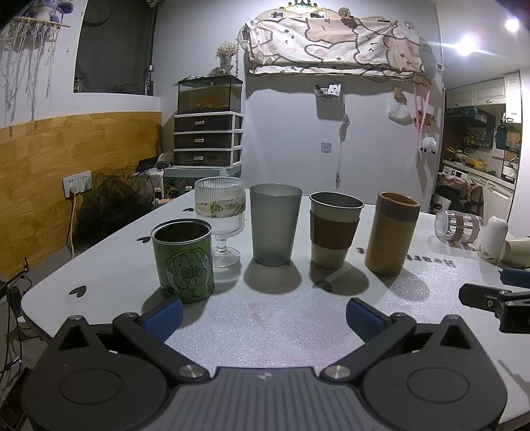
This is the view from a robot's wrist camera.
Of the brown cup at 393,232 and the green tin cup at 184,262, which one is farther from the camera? brown cup
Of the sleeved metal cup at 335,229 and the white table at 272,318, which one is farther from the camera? sleeved metal cup
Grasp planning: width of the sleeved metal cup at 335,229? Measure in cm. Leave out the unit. 6.9
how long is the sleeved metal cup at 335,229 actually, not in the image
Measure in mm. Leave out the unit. 122
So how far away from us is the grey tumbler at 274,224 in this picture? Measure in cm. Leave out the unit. 34.5
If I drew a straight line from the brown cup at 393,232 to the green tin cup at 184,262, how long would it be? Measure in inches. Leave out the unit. 11.2
